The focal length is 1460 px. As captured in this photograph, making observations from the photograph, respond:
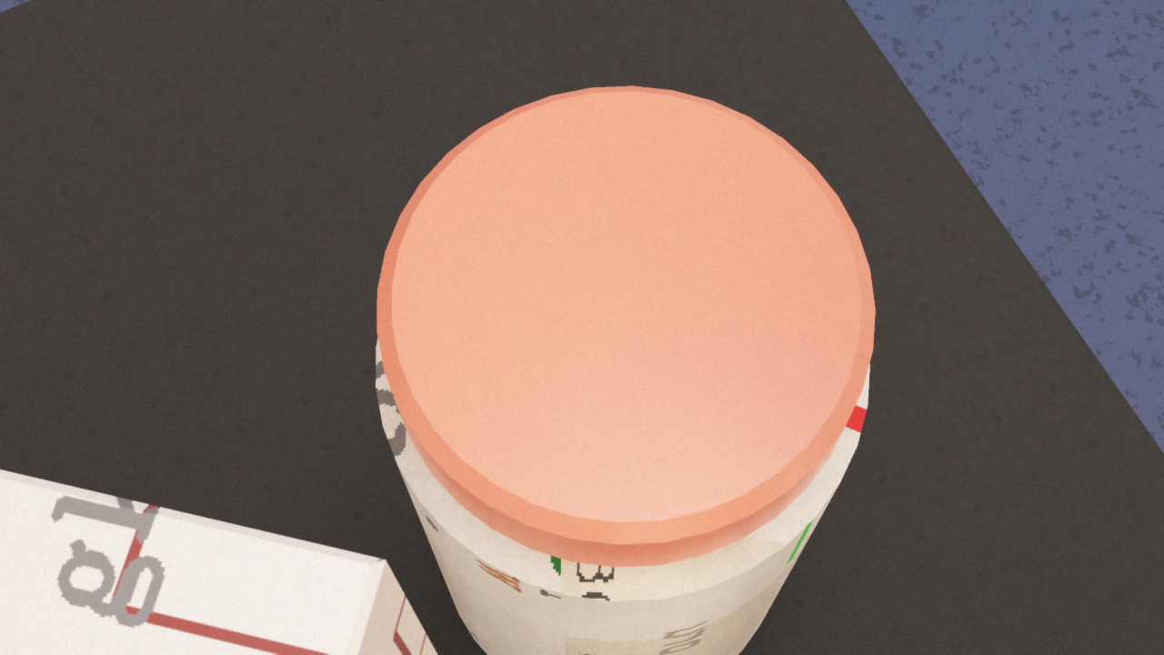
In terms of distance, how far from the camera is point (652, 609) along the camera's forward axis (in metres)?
0.18

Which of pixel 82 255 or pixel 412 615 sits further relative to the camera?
pixel 82 255

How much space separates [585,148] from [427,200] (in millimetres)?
20

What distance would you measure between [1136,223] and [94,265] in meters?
0.93

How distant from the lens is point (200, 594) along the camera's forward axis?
0.11 metres

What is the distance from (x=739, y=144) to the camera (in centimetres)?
17.9

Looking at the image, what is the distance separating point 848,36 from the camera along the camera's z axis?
12.81 inches

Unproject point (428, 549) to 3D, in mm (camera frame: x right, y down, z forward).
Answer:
(-30, 43, 281)

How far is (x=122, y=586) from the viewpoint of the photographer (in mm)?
109

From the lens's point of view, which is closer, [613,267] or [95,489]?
[613,267]

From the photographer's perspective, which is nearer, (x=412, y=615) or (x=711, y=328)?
(x=412, y=615)

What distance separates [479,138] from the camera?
17.9 centimetres

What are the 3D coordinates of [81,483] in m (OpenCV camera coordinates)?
(-0.099, 0.031, 0.287)

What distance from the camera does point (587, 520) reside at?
0.527 feet

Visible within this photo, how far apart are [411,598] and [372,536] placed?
1.5 cm

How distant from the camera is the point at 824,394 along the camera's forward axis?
166mm

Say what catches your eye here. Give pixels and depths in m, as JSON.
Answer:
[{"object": "jar", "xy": [622, 370], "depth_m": 0.167}]

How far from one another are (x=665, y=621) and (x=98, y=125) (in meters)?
0.19
